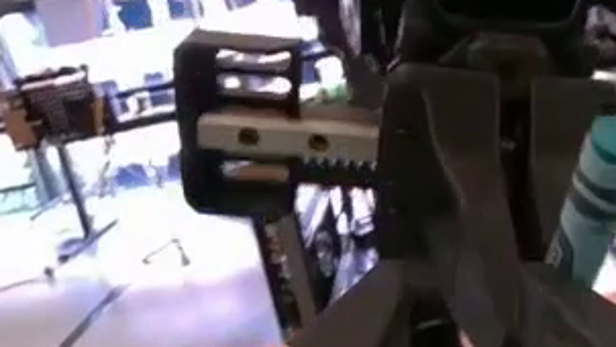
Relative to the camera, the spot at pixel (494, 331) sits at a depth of 13.3 cm.
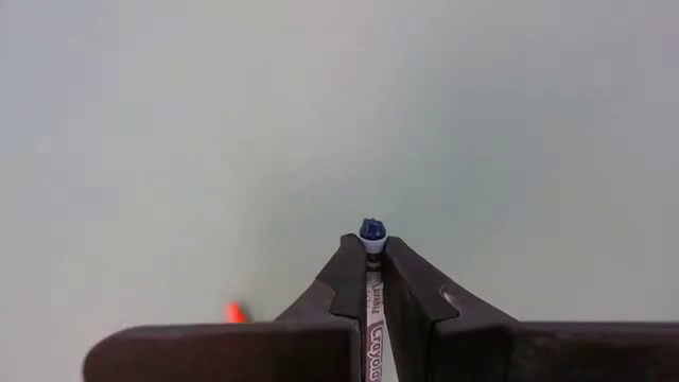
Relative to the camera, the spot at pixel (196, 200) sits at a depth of 14.3 cm.
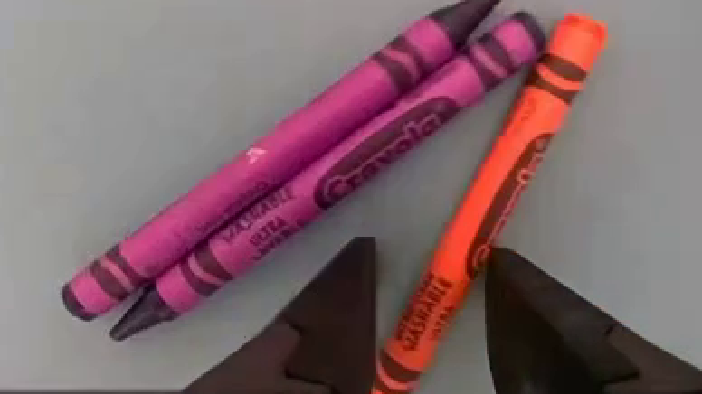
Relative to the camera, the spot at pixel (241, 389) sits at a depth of 6.0 cm.
